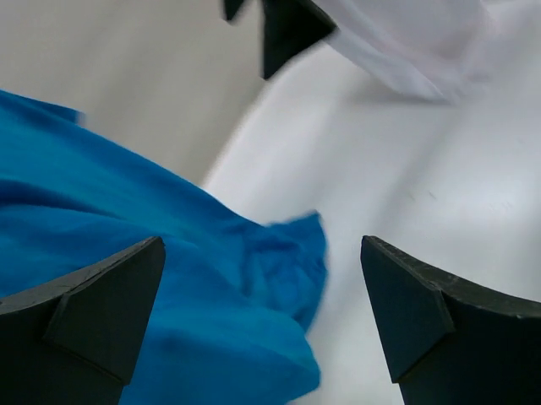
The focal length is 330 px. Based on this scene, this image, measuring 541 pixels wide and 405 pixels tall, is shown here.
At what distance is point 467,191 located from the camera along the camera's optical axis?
0.419 meters

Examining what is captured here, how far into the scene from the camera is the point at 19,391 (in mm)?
70

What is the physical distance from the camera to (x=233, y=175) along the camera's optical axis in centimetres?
74.2

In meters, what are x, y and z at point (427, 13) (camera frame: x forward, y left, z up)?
(0.451, -0.213, 0.267)

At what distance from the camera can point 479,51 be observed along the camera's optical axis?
494 mm

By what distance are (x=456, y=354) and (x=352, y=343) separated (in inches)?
15.02

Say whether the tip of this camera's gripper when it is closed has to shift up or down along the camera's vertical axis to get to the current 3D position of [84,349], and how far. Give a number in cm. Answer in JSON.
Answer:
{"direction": "down", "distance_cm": 2.3}

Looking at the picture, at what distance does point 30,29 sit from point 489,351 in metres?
0.743

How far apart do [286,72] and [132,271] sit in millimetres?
770

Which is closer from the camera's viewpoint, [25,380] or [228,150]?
[25,380]

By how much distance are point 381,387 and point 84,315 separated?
1.258 ft

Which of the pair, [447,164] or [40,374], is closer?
[40,374]

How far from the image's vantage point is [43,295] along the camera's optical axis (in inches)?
3.23

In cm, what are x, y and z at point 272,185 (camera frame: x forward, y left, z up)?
(65.0, 0.1, 4.3)

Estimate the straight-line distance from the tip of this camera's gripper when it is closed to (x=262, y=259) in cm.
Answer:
40.9

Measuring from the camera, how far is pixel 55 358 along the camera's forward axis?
7.7cm

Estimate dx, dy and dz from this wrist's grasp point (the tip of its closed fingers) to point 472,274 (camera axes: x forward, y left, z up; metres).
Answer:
(0.224, -0.233, -0.061)

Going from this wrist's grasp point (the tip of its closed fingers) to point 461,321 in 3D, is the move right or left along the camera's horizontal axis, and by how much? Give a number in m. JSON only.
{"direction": "right", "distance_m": 0.046}

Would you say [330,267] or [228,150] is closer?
[330,267]

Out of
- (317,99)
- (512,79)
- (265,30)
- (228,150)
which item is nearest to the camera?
(265,30)

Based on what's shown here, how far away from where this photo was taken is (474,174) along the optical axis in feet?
1.386

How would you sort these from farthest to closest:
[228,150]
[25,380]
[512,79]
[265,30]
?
[228,150], [512,79], [265,30], [25,380]

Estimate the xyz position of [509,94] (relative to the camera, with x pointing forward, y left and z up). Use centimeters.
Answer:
(44.1, -31.9, 15.3)

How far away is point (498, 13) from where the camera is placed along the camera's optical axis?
0.504 metres

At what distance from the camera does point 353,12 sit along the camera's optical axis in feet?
1.446

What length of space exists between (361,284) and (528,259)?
0.620 ft

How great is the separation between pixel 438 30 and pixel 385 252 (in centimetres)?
49.6
